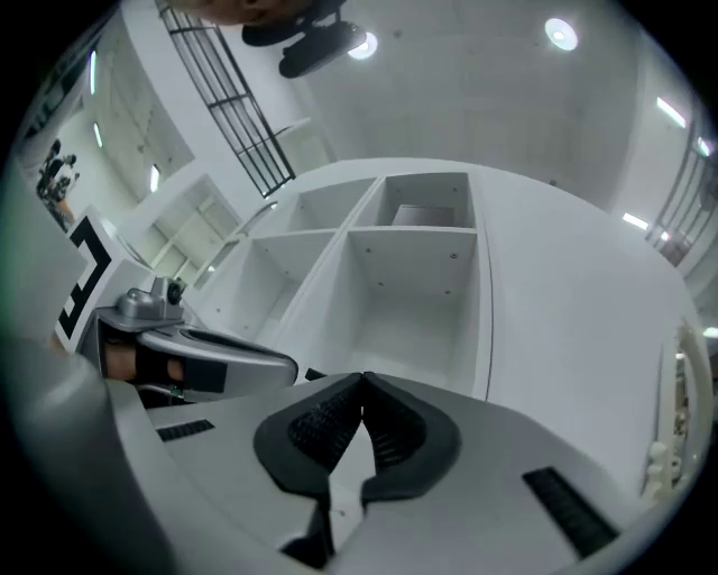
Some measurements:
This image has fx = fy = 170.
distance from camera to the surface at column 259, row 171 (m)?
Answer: 2.309
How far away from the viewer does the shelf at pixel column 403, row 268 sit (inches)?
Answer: 16.6
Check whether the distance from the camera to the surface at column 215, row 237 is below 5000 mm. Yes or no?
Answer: yes
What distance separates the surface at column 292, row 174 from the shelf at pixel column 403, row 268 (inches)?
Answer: 134.6
